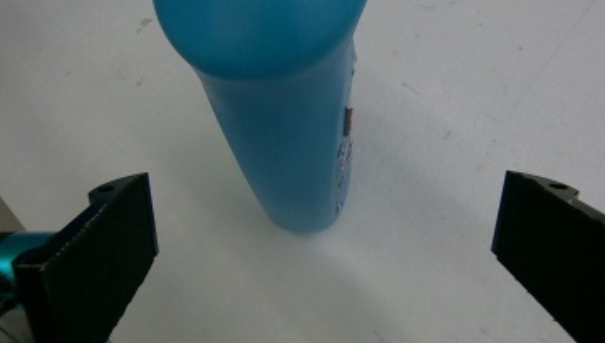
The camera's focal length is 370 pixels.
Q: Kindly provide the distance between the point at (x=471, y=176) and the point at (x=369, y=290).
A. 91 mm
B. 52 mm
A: A. 91 mm
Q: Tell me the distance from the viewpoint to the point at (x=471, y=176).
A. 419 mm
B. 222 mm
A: B. 222 mm
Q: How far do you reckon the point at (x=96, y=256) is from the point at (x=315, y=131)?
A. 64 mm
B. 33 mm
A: A. 64 mm
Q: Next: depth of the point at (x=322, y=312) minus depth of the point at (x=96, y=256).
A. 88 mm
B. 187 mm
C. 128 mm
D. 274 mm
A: C. 128 mm
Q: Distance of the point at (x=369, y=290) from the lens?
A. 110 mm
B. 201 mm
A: B. 201 mm
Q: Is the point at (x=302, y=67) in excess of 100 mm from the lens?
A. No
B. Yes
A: A. No
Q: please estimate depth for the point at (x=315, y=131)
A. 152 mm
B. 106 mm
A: B. 106 mm
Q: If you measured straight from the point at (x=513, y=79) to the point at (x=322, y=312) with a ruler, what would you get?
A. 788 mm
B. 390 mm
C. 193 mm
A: C. 193 mm
